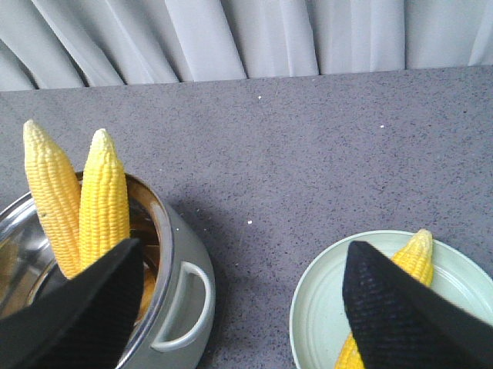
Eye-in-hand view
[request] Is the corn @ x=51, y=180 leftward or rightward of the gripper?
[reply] left
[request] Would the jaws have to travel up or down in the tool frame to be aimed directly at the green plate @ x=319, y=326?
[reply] down
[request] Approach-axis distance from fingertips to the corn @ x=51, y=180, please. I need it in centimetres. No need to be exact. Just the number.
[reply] 23
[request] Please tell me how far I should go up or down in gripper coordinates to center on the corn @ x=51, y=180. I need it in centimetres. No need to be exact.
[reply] 7 down
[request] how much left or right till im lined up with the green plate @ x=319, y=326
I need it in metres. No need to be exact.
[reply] 0.07 to the right
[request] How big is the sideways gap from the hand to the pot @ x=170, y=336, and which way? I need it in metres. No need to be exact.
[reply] 0.06 to the left
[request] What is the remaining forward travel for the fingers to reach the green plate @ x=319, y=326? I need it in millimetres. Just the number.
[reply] 197
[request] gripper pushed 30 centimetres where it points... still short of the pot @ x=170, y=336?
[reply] No.
